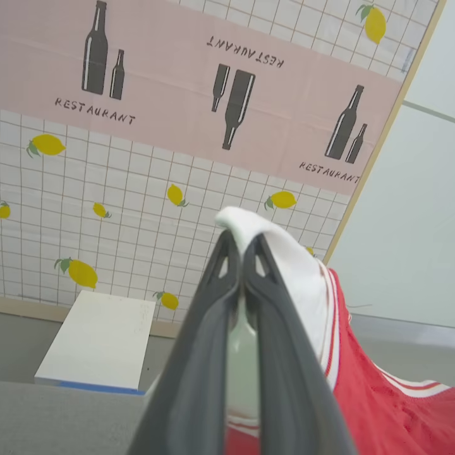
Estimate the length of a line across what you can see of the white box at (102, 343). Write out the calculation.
Physical size ≈ 22.6 cm
Endpoints: (56, 336), (145, 350)
Size in pixels = sqrt((145 - 56)^2 + (350 - 336)^2) = 90 px
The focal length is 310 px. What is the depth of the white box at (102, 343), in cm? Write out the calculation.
Distance from the camera = focal length * physical size / size in pixels = 310 * 22.6 / 90 = 77.8 cm
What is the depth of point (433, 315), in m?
1.36
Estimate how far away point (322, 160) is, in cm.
80.5
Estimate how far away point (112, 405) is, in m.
0.44
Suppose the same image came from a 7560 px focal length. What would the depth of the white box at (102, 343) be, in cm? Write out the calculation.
Distance from the camera = focal length * physical size / size in pixels = 7560 * 22.6 / 90 = 1898.4 cm
